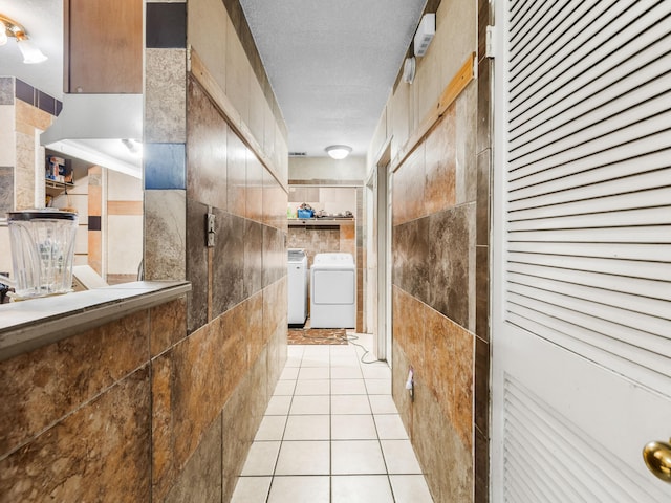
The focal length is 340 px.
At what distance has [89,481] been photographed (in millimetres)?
667

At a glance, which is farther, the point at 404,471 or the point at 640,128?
the point at 404,471

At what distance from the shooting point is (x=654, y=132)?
1.72ft

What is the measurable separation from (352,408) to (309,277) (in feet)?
9.99

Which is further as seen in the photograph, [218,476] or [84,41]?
[218,476]

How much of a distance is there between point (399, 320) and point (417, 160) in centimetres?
110

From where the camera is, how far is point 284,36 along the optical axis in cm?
197

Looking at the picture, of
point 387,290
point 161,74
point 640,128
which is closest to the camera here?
point 640,128

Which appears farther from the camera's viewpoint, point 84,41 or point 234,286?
point 234,286

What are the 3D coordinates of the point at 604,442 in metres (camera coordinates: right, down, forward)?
(0.49, 0.35, 0.61)

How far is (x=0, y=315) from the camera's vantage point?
500 millimetres

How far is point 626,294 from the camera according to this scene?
580mm

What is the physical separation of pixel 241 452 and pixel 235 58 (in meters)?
1.97

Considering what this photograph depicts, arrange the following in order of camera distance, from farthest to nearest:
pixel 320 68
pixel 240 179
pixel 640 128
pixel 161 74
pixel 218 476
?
pixel 320 68 > pixel 240 179 > pixel 218 476 > pixel 161 74 > pixel 640 128

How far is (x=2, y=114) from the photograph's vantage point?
90.4 inches

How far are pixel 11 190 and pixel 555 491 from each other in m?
3.33

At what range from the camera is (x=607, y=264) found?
62 cm

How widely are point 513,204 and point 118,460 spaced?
1.18m

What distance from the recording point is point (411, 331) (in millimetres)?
1991

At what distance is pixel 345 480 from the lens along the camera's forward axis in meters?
1.73

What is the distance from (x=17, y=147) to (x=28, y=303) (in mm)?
2524

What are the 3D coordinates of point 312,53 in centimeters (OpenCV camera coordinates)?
(-14, -126, 215)

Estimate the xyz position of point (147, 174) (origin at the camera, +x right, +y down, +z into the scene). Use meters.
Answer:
(-0.60, -0.25, 1.07)
